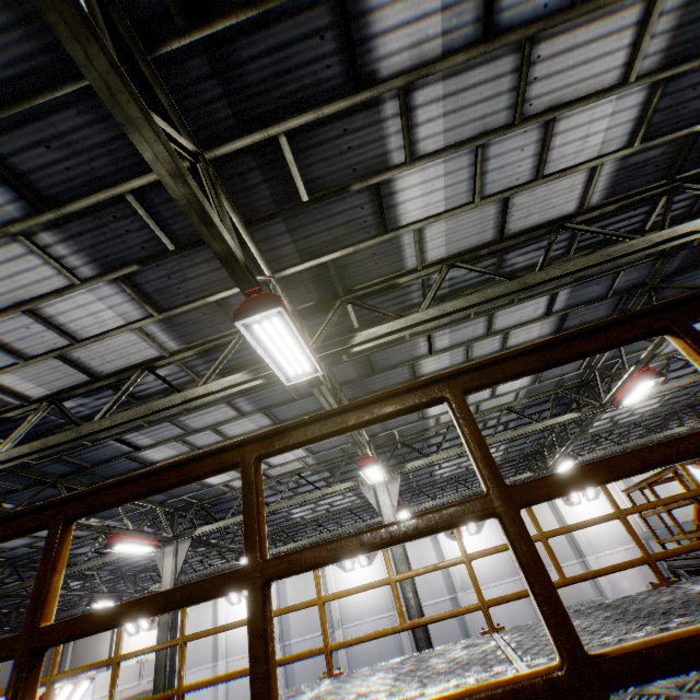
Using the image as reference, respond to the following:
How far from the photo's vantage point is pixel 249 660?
4.01ft

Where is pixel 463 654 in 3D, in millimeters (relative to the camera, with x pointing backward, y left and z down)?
(-3365, -1088, 2929)

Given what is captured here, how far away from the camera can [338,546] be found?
135 centimetres

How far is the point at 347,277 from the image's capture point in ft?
19.4

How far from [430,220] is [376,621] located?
25186 millimetres

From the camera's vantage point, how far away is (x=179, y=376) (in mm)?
6992

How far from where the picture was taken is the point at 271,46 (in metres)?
3.37

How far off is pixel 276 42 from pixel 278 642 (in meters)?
29.0

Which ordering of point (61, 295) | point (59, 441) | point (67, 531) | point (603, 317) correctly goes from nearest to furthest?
point (67, 531) → point (61, 295) → point (59, 441) → point (603, 317)

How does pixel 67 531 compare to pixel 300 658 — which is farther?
pixel 300 658

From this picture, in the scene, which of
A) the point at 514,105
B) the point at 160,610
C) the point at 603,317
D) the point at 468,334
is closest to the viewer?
the point at 160,610

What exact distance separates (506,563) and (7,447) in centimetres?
2522

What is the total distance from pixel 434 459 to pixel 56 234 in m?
11.0

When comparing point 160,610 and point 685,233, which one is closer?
point 160,610

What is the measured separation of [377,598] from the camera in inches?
886

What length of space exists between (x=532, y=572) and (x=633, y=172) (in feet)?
22.4

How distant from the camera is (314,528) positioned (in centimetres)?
2120

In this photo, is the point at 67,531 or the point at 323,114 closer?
the point at 67,531

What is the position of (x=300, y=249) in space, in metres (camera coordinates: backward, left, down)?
(-5.27, 0.75, -1.51)

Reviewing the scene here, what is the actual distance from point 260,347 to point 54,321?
11.2ft

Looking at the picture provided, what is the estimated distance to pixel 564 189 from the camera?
5.48 metres

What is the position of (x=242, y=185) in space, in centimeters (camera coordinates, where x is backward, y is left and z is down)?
(-433, 133, -204)

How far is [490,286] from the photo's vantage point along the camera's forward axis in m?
6.93
